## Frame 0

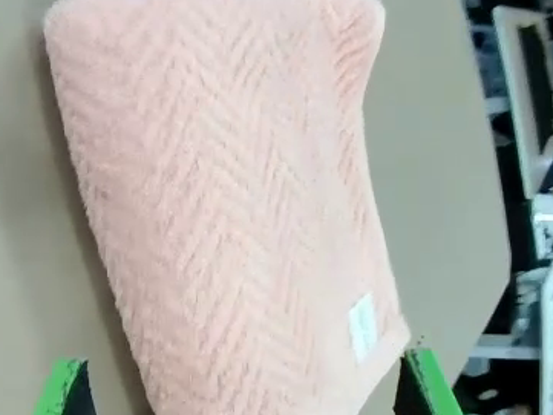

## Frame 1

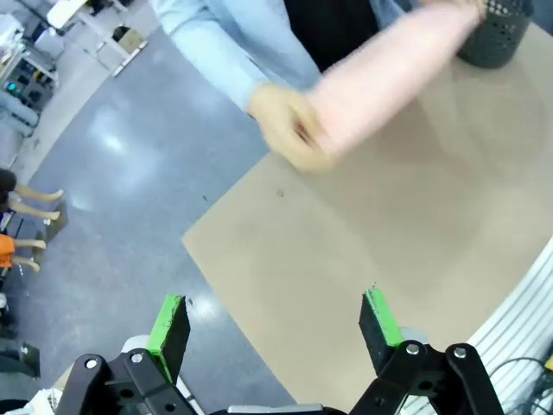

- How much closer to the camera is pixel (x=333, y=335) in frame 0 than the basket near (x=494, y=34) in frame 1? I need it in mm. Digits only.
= 177
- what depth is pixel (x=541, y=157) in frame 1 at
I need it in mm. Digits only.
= 514
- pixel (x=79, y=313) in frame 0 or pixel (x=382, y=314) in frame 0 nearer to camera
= pixel (x=79, y=313) in frame 0
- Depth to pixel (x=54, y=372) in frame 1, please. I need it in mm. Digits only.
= 1843
